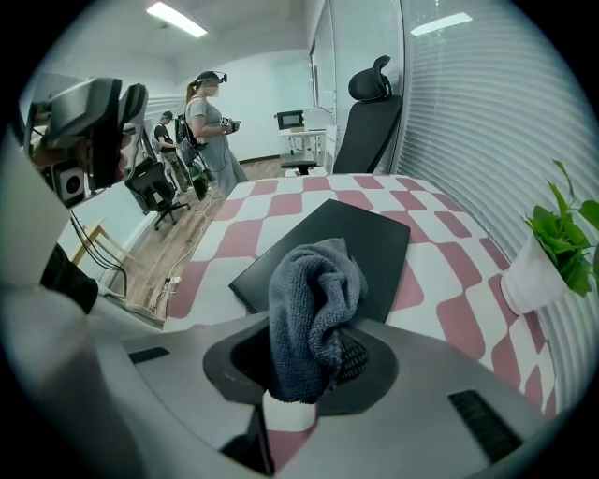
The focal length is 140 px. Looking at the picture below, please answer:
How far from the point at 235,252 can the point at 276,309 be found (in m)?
0.143

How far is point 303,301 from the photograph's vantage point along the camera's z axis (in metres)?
0.076

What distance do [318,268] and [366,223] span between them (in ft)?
0.474

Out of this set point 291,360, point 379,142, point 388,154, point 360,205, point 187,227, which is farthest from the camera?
point 187,227

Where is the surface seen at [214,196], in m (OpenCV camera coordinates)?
(-1.449, -0.708, 2.089)

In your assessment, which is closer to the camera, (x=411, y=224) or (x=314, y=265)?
(x=314, y=265)

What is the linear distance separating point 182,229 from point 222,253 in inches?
79.13

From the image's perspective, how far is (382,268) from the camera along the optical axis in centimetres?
14.5

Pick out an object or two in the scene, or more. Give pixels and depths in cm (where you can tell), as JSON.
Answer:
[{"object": "cloth", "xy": [314, 300], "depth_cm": 8.0}, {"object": "plant", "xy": [561, 239]}]

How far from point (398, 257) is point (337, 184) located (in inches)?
9.39

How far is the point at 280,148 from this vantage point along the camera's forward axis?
294.9 centimetres

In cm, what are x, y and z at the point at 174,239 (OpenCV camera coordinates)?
(-159.2, 0.8, 141.8)

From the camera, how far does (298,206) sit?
267mm

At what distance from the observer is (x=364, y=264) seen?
0.151 m

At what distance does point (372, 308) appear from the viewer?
0.116 meters

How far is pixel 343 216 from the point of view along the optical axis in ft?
0.703

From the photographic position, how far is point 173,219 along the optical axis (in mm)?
1713
